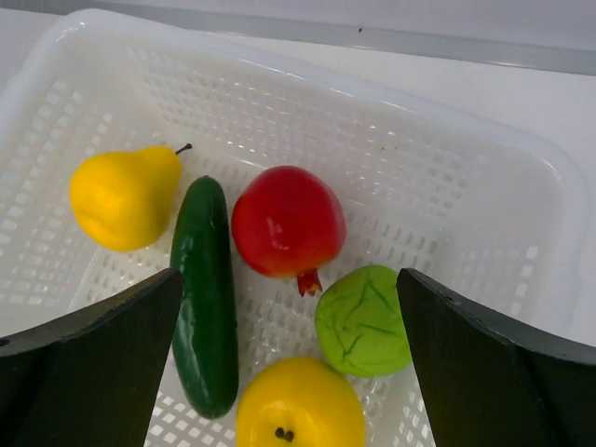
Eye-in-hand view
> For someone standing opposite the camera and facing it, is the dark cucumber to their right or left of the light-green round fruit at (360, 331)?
right
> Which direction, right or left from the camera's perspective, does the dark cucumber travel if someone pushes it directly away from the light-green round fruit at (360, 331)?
left
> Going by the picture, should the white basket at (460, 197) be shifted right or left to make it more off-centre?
right
